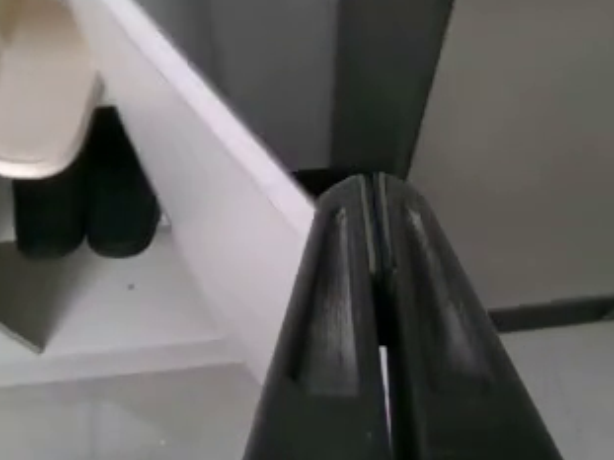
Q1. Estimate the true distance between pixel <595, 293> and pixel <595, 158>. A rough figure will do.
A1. approximately 44 centimetres

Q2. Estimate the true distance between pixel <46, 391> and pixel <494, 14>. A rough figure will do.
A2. approximately 98 centimetres

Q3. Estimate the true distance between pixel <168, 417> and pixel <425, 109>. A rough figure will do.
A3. approximately 80 centimetres

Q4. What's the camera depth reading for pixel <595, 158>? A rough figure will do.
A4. approximately 56 centimetres

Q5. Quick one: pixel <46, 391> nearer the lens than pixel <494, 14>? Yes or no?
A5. no

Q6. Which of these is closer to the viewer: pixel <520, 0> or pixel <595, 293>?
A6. pixel <520, 0>

